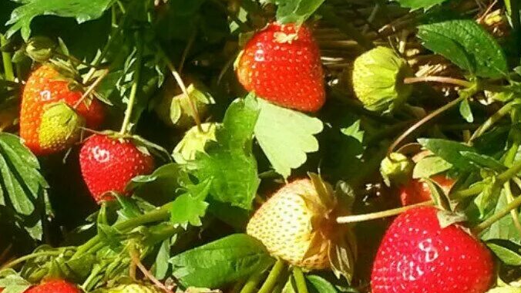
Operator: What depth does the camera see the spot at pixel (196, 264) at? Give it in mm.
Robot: 460
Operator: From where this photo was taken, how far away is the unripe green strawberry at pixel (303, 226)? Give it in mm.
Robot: 449
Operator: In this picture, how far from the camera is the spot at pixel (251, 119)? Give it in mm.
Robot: 474
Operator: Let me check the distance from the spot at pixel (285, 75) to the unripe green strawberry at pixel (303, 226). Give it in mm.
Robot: 55
